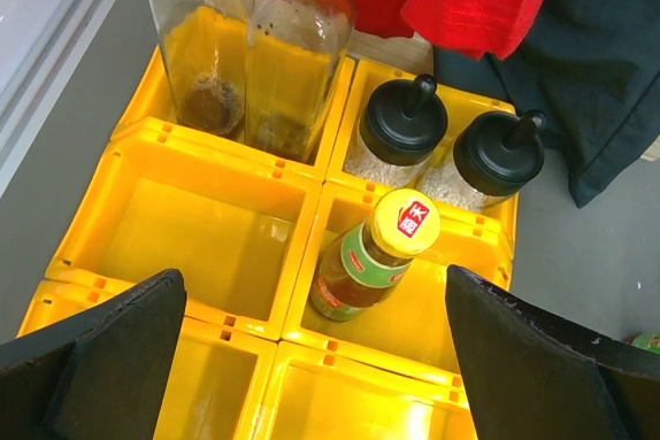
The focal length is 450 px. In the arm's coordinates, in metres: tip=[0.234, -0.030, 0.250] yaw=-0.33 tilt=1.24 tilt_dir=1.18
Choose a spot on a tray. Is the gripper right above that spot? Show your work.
Tray: at (191, 230)
Where the gripper would land: (276, 333)
Error right in the image ≈ -0.071 m
Error up in the image ≈ 0.094 m
Image right, in the arm's axes = (cos(yaw), sin(yaw)) = (cos(-0.33), sin(-0.33)) = (0.946, -0.324)
Image up, in the arm's axes = (-sin(yaw), cos(yaw)) = (0.324, 0.946)
Move = error right · image right + error up · image up = -0.071 · (0.946, -0.324) + 0.094 · (0.324, 0.946) = (-0.037, 0.112) m
Target = tip + move = (0.234, -0.030) + (-0.037, 0.112) = (0.197, 0.082) m
Distance to move = √((-0.037)² + 0.112²) = 0.118 m
Lined up (within 0.02 m)? 0.118 ≥ 0.02, so no
